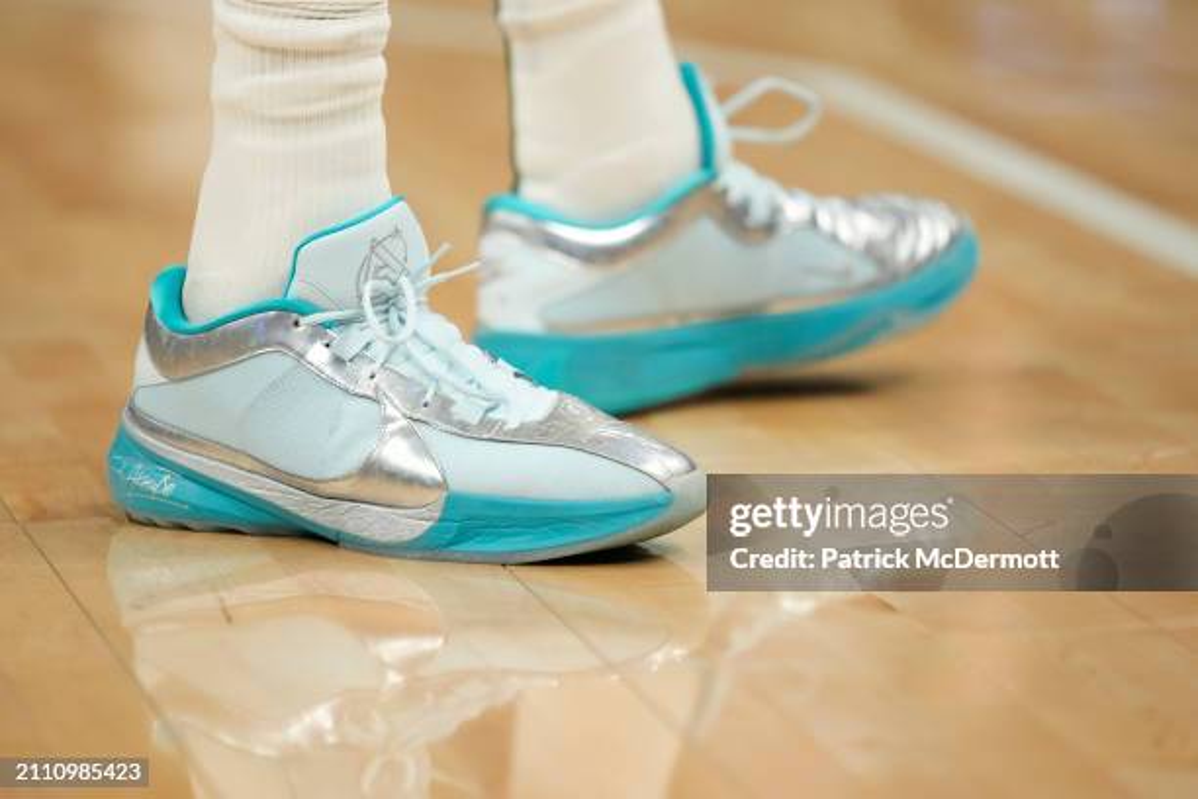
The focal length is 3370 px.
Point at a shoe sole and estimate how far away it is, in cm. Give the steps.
Pixel: (437, 537)
Edge pixels: (114, 490), (690, 519)
Apparent size = sqrt((690 - 114)^2 + (519 - 490)^2) = 577 px
Real size ≈ 30.8 cm
Distance from the camera = focal length * real size / apparent size = 3370 * 30.8 / 577 = 179.9 cm
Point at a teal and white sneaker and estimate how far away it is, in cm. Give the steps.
Pixel: (378, 423)
Edge pixels: (138, 371), (701, 494)
Apparent size = sqrt((701 - 138)^2 + (494 - 371)^2) = 576 px
Real size ≈ 30.9 cm
Distance from the camera = focal length * real size / apparent size = 3370 * 30.9 / 576 = 180.8 cm
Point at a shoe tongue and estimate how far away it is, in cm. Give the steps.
Pixel: (357, 255)
Edge pixels: (284, 292), (419, 224)
Apparent size = sqrt((419 - 284)^2 + (292 - 224)^2) = 151 px
Real size ≈ 8.1 cm
Distance from the camera = focal length * real size / apparent size = 3370 * 8.1 / 151 = 180.8 cm
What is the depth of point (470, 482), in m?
1.785
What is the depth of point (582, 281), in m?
2.068
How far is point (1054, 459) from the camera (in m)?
2.026
